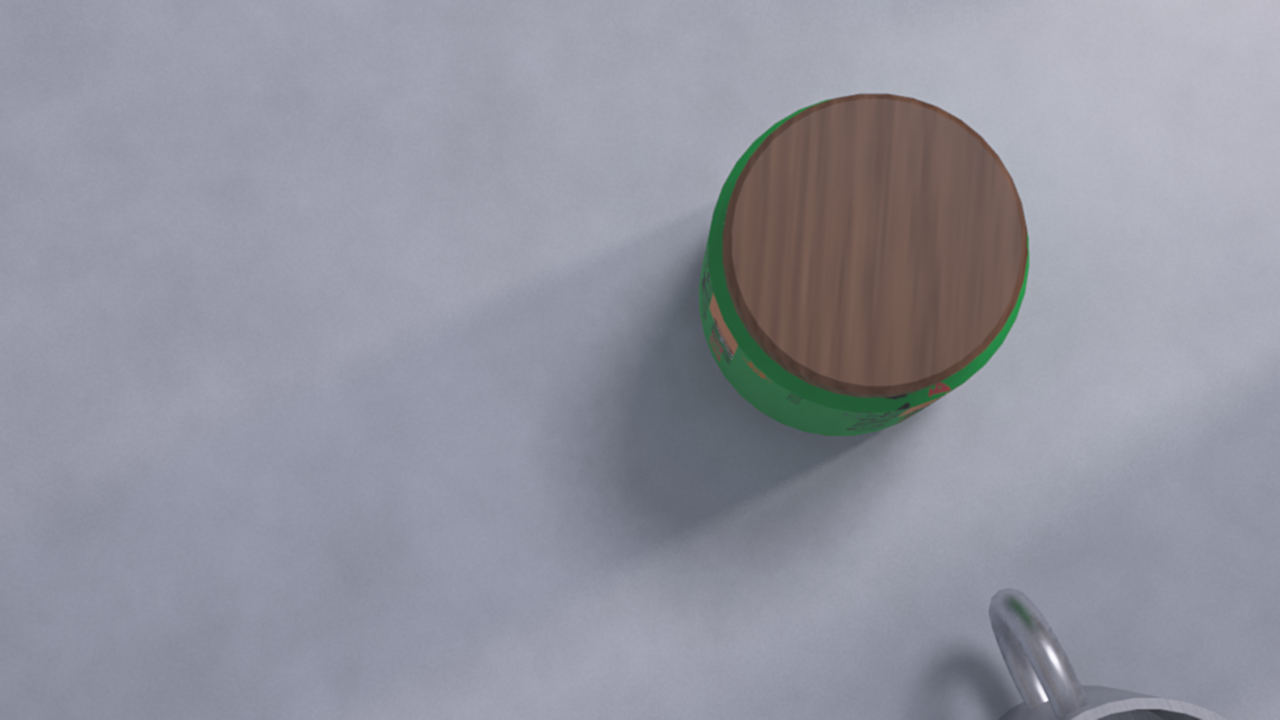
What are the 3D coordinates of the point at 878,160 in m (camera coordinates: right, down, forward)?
(0.063, -0.053, 0.612)

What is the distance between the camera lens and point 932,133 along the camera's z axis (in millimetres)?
613

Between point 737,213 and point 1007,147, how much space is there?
0.155 metres

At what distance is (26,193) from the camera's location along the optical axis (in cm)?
73.1

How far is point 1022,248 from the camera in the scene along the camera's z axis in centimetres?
61.0

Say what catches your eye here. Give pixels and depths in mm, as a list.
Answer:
- jar [862,263]: 609 mm

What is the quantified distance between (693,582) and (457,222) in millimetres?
135

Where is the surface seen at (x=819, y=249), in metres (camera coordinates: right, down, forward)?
(0.047, -0.029, 0.610)

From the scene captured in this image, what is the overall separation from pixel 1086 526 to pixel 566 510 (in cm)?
16.2

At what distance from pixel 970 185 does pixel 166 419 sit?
0.880 ft

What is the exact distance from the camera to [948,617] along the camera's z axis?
71.8 cm

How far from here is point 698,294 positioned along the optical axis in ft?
2.389

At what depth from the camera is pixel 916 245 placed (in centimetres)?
61.0

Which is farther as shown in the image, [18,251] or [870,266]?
[18,251]

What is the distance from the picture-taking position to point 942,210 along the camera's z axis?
611mm

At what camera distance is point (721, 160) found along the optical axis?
73.3cm

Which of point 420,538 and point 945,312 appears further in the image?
point 420,538
